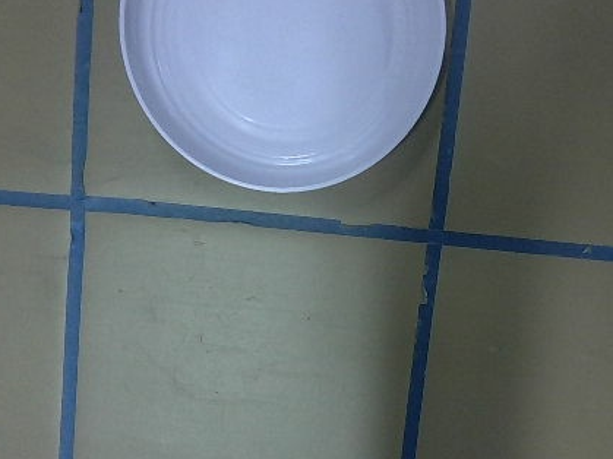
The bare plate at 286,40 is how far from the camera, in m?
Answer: 0.445 meters.
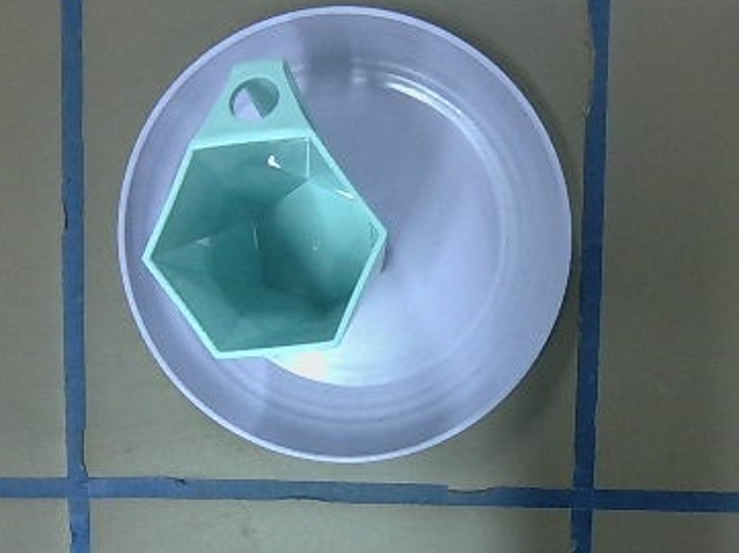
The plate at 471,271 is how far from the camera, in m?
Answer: 0.440 meters.
